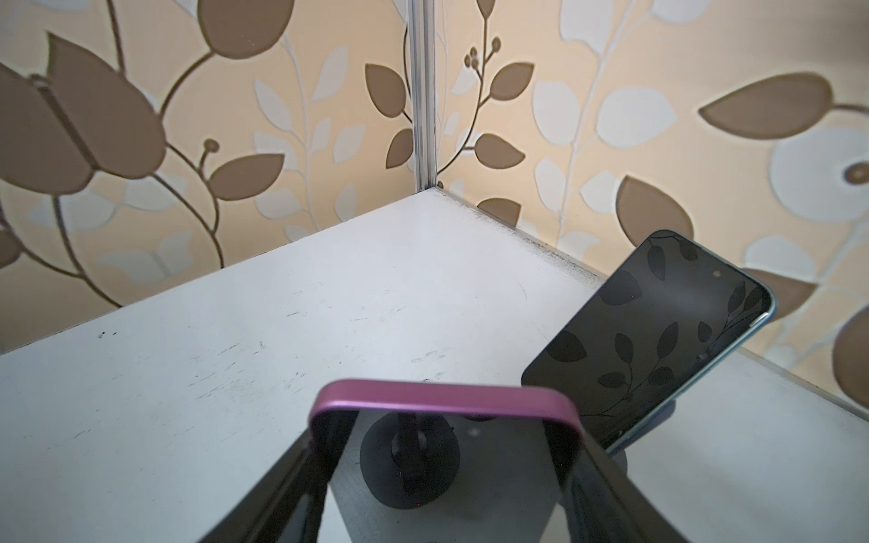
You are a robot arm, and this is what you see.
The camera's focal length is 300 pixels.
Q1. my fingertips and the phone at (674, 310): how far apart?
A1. The separation between the fingertips and the phone at (674, 310) measures 160 mm.

